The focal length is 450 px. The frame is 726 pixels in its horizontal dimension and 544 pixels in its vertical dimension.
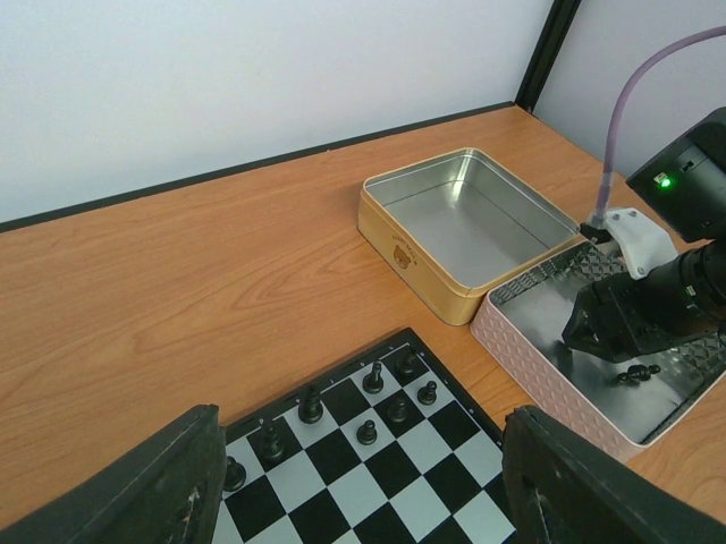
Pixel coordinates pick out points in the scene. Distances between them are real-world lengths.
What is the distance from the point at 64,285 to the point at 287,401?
0.834 feet

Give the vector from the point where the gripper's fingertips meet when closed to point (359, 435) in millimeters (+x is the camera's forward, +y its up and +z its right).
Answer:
(240, -88, -2)

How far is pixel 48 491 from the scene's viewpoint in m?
0.305

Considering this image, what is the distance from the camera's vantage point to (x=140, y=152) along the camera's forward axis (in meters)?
0.516

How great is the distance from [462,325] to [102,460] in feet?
1.067

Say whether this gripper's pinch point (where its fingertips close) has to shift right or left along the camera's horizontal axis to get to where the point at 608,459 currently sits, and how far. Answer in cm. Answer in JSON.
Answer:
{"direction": "right", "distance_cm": 3.7}

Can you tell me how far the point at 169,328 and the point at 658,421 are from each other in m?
0.447

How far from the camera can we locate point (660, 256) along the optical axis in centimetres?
35.2

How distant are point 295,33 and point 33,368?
1.440 feet

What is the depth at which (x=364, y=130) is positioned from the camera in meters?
0.687

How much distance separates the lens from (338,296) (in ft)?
1.475

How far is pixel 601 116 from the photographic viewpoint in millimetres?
728

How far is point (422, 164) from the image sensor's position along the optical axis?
53.3 centimetres

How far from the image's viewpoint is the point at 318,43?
54.3cm

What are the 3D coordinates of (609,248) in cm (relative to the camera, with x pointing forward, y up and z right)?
(38.1, 2.1, 21.7)

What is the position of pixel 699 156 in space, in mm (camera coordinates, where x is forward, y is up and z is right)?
(266, 70, 206)

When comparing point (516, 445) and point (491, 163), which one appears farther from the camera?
point (491, 163)

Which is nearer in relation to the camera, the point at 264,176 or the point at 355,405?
the point at 355,405

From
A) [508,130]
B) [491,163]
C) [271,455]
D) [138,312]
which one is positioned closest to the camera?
[271,455]

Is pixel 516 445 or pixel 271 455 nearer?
pixel 516 445

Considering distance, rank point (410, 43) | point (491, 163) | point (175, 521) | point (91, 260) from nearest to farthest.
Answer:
point (175, 521)
point (91, 260)
point (491, 163)
point (410, 43)

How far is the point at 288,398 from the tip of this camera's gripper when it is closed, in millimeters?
273

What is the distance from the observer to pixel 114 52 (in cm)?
43.2

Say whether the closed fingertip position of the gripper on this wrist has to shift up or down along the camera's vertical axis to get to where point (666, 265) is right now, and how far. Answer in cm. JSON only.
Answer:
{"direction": "up", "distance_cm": 4.0}

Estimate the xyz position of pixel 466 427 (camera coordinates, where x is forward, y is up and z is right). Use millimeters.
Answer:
(353, -124, 86)

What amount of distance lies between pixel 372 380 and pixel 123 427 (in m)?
0.197

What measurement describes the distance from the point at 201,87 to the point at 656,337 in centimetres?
51.2
